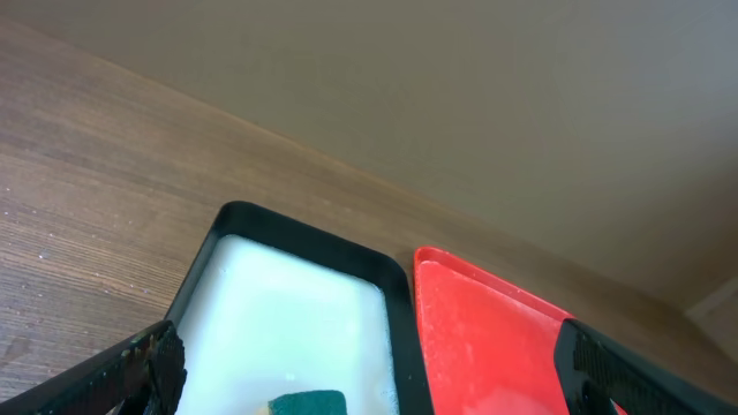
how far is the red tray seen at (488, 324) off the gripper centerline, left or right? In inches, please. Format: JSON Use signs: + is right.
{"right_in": 5.5}
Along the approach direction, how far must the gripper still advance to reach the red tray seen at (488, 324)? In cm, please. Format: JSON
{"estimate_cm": 26.7}
